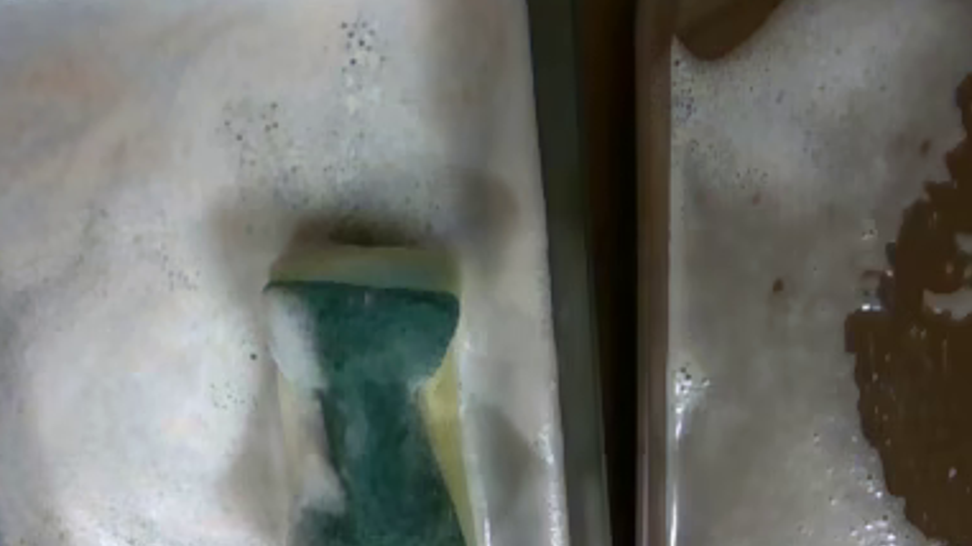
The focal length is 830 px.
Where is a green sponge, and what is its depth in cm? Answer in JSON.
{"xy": [360, 299], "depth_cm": 20.3}
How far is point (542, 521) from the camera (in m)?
0.251
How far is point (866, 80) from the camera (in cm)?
22.1
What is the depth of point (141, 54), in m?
0.218
